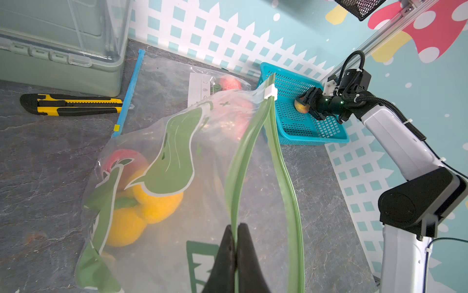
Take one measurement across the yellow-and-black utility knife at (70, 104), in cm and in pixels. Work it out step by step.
Actual size: about 4.0 cm
Opposite edges: (70, 116), (71, 95)
Apparent size = sqrt((71 - 70)^2 + (116 - 95)^2) = 21 px
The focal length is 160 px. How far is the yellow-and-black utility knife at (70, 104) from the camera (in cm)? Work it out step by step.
Distance from the camera = focal length * actual size / apparent size = 160 * 4.0 / 21 = 30.5 cm
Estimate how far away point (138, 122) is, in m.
0.37
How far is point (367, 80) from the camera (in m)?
0.47
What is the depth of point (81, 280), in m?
0.23
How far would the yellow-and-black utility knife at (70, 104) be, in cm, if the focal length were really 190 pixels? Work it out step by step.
Distance from the camera = focal length * actual size / apparent size = 190 * 4.0 / 21 = 36.2 cm
